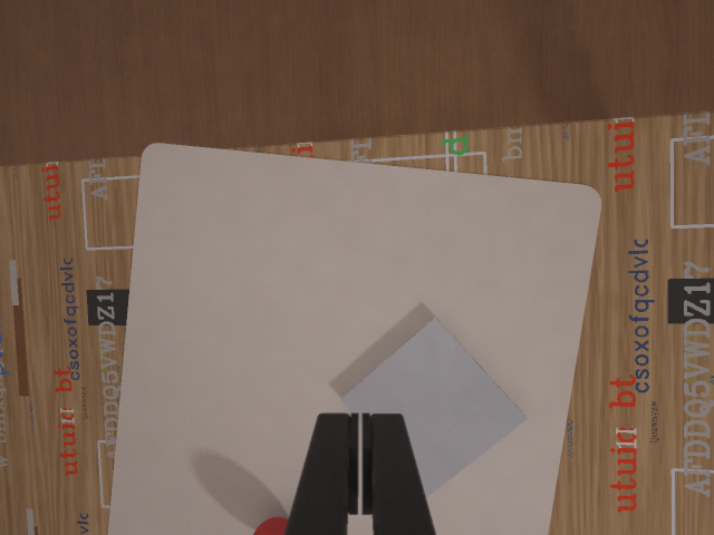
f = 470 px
- Kindly provide the distance between the tile at (437, 402) and the spot at (309, 75).
- About 93.5 centimeters.
- what depth is the spot at (656, 185) at
- About 34.5 centimeters.
- As seen in the photo, which lies farther from the camera: the tile at (437, 402) or the spot at (104, 122)?
- The spot at (104, 122).
- Camera-to-spot at (224, 463) range?
- About 42.0 centimeters.
- Of the two, the spot at (103, 431) and the spot at (88, 46), which is closest to the camera?
- The spot at (103, 431).
